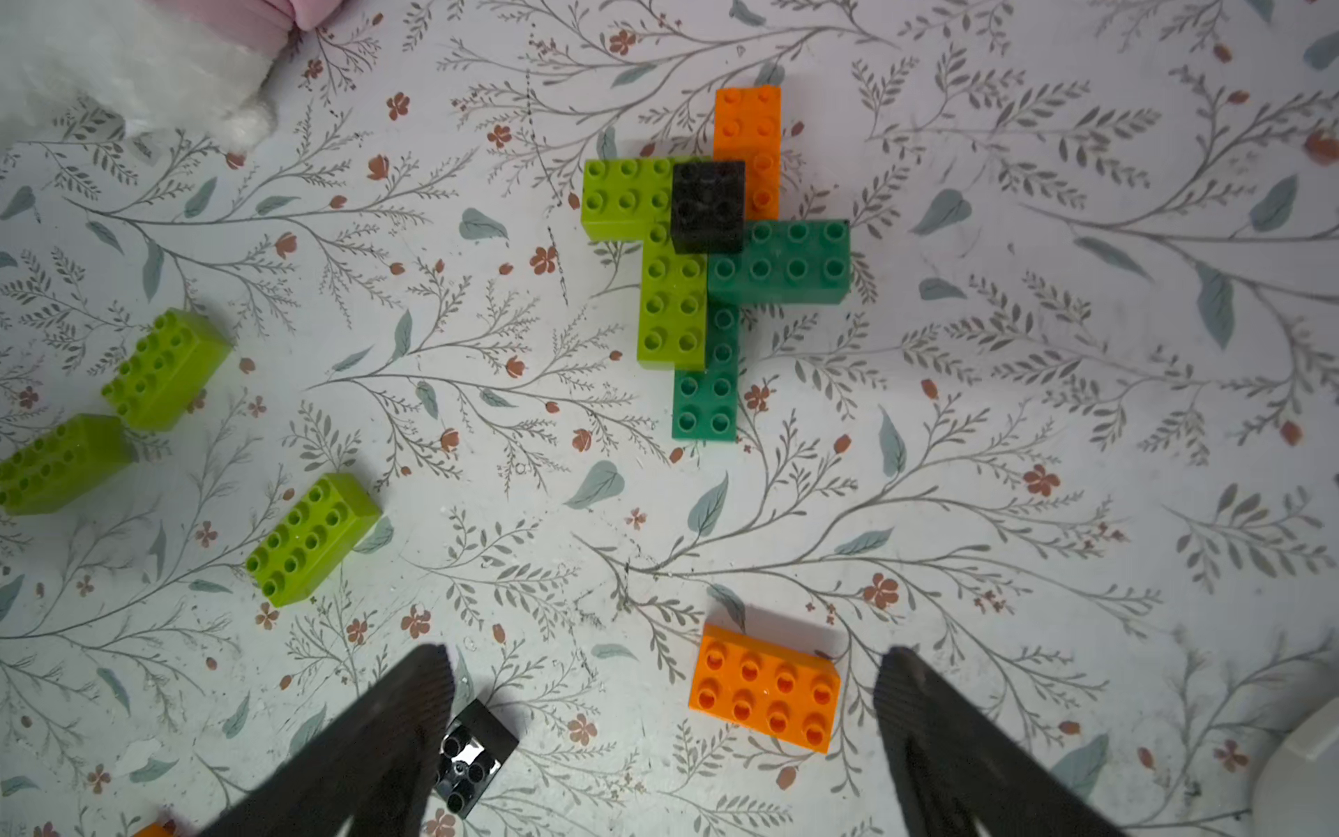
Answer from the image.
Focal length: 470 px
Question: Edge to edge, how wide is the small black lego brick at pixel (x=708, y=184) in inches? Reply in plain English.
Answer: I'd say 1.2 inches.

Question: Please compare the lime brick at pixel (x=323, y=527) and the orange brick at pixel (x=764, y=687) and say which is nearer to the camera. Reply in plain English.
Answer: It looks like the orange brick is nearer.

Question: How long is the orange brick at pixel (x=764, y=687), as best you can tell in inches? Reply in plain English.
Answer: It comes to about 2.6 inches.

